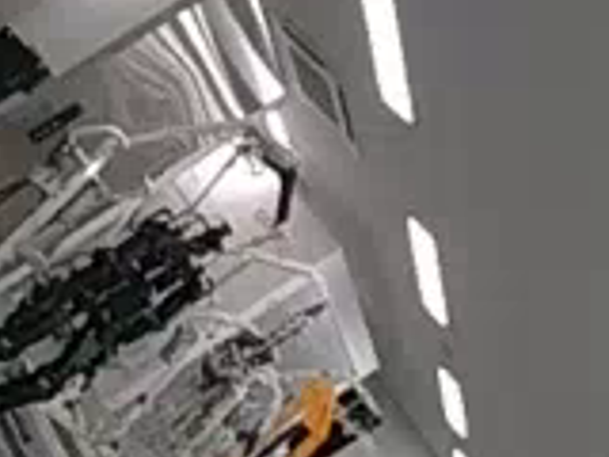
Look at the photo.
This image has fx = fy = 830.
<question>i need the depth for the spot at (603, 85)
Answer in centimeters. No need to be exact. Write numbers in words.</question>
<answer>Three hundred nineteen centimetres</answer>
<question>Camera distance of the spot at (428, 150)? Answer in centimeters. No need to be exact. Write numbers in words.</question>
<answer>Four hundred ninety-six centimetres</answer>
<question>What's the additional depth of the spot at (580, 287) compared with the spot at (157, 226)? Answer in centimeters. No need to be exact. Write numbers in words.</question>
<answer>Ninety-three centimetres</answer>
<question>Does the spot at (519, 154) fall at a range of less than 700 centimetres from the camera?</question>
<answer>Yes</answer>
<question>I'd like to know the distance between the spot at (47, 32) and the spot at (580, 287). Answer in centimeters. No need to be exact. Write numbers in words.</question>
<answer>Three hundred sixty-three centimetres</answer>
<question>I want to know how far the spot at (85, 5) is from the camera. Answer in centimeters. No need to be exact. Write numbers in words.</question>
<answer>Five hundred forty-seven centimetres</answer>
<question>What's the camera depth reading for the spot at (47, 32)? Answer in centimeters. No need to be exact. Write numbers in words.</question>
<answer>Five hundred forty-two centimetres</answer>
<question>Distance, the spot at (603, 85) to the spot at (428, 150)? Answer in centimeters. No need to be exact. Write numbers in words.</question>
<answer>One hundred eighty centimetres</answer>
